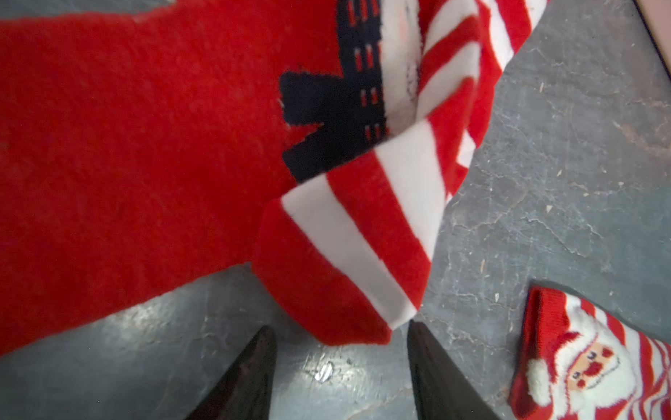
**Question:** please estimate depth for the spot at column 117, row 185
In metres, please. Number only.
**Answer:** 0.075

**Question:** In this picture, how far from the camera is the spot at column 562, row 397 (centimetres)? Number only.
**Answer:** 15.3

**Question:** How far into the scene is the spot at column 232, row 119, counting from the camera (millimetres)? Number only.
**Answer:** 75

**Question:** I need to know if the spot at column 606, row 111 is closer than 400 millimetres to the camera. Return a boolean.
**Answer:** True

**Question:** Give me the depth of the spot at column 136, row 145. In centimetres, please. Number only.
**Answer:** 7.5

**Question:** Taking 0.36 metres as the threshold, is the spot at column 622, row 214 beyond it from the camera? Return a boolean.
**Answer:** False

